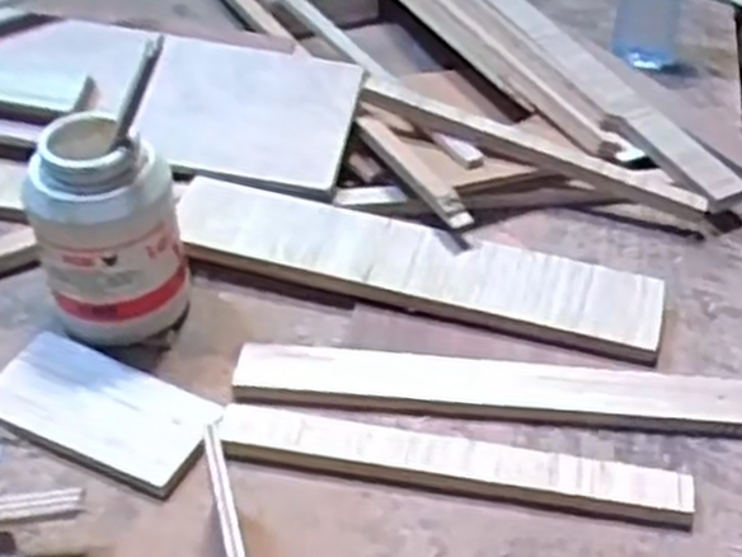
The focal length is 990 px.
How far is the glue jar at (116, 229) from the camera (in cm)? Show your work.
Edge pixels: (75, 112), (141, 342)
Physical size ≈ 17.1 cm
Size in pixels = sqrt((141 - 75)^2 + (342 - 112)^2) = 239 px
Depth = focal length * physical size / size in pixels = 990 * 17.1 / 239 = 70.8 cm
